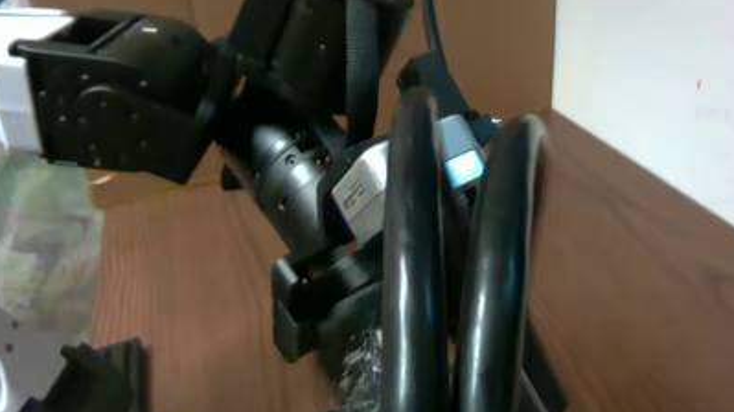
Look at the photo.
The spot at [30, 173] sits 37.4 inches from the camera.
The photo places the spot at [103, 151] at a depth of 11.1 inches.
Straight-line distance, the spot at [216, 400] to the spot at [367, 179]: 18.9 inches.
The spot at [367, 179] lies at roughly 8.7 inches from the camera.
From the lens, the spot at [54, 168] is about 37.6 inches away.
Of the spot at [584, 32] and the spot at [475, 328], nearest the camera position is the spot at [475, 328].
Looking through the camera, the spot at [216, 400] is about 24.8 inches away.
